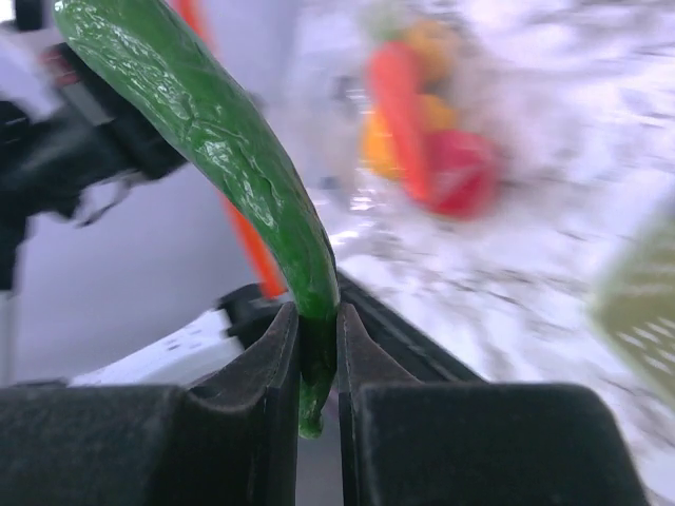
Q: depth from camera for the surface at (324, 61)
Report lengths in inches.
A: roughly 22.5 in
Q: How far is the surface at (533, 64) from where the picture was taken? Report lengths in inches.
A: roughly 12.6 in
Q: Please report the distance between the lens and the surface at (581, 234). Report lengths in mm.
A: roughly 295 mm
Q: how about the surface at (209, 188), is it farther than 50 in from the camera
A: no
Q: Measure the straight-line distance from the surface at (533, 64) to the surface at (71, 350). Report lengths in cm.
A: roughly 79.5 cm
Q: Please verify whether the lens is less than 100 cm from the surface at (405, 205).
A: yes
